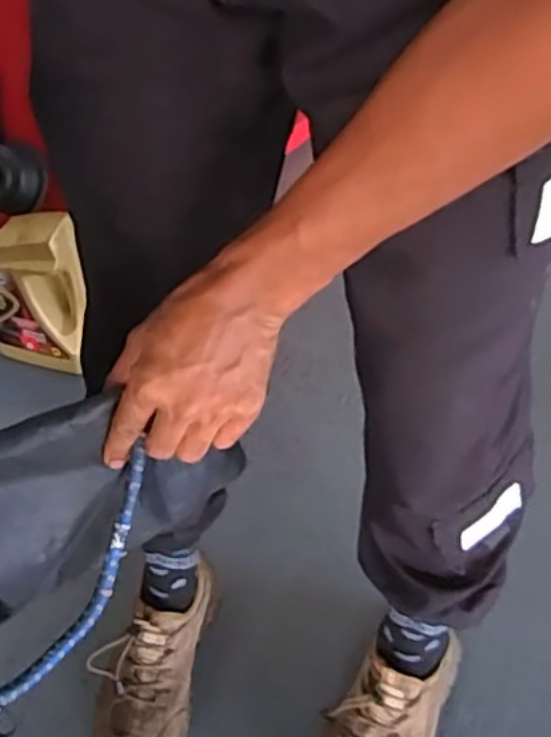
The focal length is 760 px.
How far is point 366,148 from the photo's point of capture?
0.40 meters

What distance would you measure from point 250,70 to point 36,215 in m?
0.78

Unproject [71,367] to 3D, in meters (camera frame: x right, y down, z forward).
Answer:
(-0.347, -0.001, 1.264)

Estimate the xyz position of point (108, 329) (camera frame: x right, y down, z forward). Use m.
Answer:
(-0.130, -0.031, 0.583)

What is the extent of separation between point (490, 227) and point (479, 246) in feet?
0.04

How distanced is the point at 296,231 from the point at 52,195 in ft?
2.96

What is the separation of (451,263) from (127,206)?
21.1 centimetres

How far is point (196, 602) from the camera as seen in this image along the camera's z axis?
0.90 meters

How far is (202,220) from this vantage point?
1.736 ft

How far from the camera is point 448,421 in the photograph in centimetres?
53.9

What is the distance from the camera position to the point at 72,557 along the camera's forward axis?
581 mm

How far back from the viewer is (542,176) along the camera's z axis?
0.44 m

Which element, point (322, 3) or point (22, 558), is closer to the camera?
point (322, 3)

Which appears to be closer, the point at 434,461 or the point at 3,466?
the point at 3,466

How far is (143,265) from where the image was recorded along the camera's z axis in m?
0.53

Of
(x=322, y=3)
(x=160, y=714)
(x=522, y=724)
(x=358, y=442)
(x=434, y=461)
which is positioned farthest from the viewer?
(x=358, y=442)

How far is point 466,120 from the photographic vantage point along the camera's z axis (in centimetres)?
35.8

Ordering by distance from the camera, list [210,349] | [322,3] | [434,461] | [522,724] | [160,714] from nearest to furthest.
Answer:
[322,3], [210,349], [434,461], [160,714], [522,724]

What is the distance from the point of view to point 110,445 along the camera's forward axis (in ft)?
1.66

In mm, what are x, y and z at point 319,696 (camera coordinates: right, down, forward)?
(50, 395, 935)

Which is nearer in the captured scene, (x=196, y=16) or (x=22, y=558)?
(x=196, y=16)

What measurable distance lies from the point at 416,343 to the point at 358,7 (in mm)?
205

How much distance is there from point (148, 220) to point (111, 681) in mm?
586
